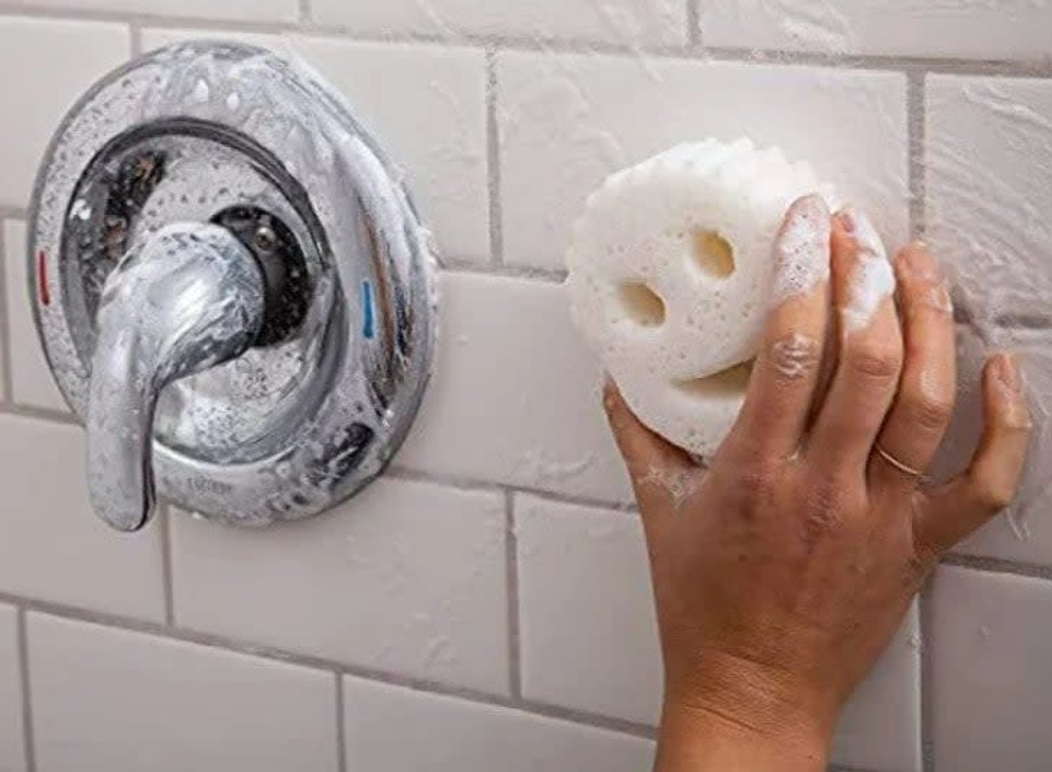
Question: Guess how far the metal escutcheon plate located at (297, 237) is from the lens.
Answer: 4.2 ft

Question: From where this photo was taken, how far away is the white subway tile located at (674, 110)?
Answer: 3.9 ft

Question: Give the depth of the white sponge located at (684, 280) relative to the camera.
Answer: 3.8 ft

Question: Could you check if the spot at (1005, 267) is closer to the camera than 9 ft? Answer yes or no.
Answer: yes

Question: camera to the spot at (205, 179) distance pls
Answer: 4.3 ft

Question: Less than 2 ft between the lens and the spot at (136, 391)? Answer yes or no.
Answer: no

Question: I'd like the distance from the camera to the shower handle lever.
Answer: 4.0 ft

